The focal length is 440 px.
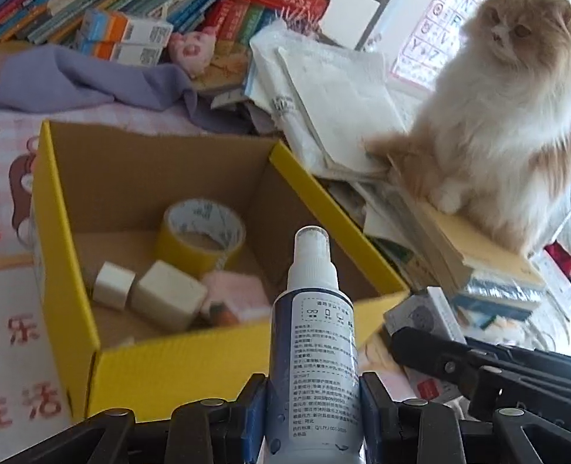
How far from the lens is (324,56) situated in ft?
2.457

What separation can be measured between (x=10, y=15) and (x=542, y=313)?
1.832m

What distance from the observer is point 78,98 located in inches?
21.81

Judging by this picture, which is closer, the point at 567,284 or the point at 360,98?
the point at 360,98

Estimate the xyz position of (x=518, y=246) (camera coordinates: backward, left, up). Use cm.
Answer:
(-54.9, -32.3, -1.4)

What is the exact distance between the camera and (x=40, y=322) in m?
0.294

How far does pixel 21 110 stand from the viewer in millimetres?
497

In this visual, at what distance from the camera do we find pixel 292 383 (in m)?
0.124

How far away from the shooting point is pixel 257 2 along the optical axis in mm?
774

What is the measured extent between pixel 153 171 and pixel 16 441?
0.832 ft

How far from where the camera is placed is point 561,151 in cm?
46.7

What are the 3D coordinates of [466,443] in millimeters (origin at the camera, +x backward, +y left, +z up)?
(-82, -40, -46)

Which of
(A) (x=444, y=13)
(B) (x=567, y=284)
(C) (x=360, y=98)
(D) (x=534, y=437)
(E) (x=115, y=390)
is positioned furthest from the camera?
(B) (x=567, y=284)

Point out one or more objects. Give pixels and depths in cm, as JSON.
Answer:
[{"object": "yellow cardboard box", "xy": [176, 372], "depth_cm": 22.0}, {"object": "yellow tape roll", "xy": [202, 234], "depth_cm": 45.9}]

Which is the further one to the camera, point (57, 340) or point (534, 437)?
point (57, 340)

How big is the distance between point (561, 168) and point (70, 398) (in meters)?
0.583

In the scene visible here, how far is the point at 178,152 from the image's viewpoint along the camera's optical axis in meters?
0.385

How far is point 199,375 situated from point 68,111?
47.3cm
